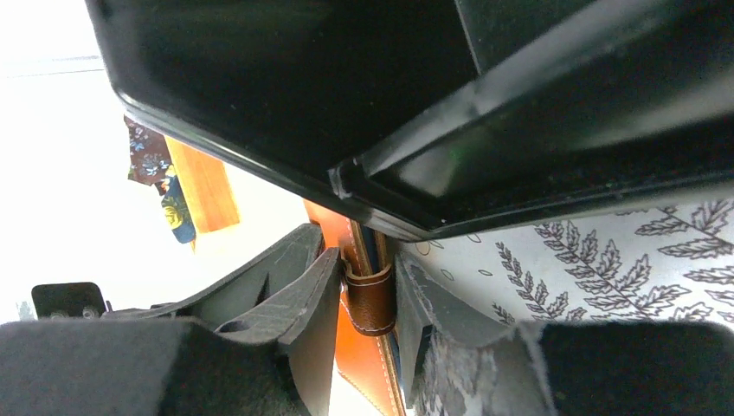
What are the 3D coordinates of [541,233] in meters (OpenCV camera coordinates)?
(0.042, 0.005, 0.093)

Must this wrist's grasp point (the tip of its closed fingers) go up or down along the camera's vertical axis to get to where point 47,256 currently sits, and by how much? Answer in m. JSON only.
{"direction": "down", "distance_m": 0.048}

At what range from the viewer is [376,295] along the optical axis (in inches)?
5.16

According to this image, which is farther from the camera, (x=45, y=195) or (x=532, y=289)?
(x=45, y=195)

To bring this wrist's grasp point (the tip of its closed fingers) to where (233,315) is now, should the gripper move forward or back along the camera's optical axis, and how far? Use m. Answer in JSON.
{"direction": "forward", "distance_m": 0.042}

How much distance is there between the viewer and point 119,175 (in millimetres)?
605

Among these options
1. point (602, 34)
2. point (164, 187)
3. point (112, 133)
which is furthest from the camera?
point (112, 133)

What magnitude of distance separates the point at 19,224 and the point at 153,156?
1.017ft

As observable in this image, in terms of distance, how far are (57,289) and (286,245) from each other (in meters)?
0.137

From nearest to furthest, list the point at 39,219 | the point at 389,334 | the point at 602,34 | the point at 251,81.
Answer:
the point at 602,34 → the point at 251,81 → the point at 389,334 → the point at 39,219

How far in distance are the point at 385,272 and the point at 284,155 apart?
0.075 meters

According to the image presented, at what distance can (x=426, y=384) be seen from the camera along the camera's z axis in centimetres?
7.2

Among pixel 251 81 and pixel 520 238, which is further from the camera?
pixel 520 238

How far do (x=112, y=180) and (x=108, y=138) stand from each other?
7.0 centimetres

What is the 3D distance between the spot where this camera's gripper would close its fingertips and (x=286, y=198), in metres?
0.128

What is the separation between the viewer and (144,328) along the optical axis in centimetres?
3.4

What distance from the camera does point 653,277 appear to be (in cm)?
7.3

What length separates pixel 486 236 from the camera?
10.8 centimetres

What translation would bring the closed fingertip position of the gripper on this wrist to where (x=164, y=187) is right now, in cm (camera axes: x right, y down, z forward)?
(-24.1, -4.7, 28.7)

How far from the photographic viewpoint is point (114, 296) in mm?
582

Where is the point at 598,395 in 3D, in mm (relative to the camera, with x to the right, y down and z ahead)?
(18, 15, 30)

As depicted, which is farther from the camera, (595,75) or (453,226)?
(453,226)

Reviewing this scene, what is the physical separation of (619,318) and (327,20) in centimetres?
8.8

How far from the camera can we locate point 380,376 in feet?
0.481

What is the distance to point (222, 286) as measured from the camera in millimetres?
189

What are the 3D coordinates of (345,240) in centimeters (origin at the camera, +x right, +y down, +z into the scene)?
(-0.9, 1.0, 13.9)

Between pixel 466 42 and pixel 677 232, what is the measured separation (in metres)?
0.060
